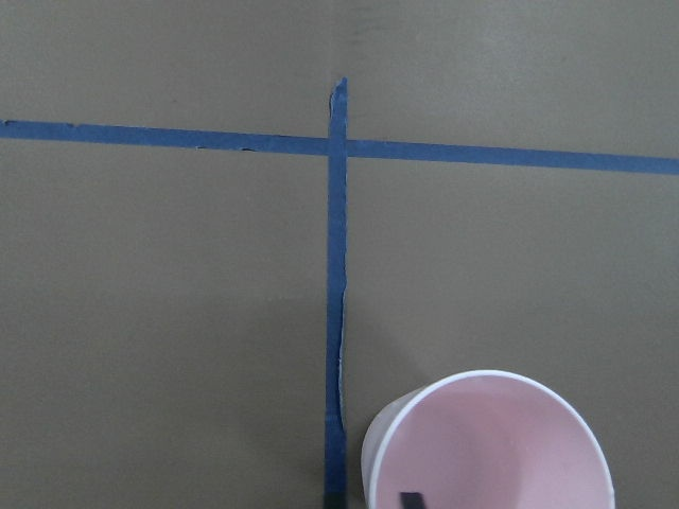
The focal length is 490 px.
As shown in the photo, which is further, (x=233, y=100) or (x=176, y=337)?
(x=233, y=100)

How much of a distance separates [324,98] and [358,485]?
19.6 centimetres

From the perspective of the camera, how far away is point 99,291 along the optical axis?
0.232 metres

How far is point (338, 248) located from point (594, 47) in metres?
0.201

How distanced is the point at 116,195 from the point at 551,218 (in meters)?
0.226

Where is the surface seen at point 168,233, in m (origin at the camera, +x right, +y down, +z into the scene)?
(-0.084, -0.012, 0.242)

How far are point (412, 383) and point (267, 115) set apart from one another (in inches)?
6.16

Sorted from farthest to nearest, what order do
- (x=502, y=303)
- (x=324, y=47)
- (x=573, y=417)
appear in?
1. (x=324, y=47)
2. (x=502, y=303)
3. (x=573, y=417)

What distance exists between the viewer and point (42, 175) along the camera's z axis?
242 millimetres

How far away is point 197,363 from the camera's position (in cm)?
23.0

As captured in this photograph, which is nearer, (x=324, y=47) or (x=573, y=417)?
(x=573, y=417)

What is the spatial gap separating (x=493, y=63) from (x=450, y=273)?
0.129 m

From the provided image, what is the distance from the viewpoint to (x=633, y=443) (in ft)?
0.800

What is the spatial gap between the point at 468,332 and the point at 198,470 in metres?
0.142

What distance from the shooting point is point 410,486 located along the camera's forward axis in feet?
0.746

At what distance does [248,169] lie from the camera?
0.254 meters

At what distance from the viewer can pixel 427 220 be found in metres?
0.258

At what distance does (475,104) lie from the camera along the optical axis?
0.910 ft

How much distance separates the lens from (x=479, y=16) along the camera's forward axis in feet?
0.956

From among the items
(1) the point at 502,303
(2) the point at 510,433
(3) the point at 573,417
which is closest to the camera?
(3) the point at 573,417

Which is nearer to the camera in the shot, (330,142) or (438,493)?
(438,493)

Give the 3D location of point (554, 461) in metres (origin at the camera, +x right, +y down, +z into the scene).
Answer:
(0.094, 0.089, 0.216)

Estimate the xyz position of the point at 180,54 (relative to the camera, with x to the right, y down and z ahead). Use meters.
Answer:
(-0.085, -0.109, 0.264)
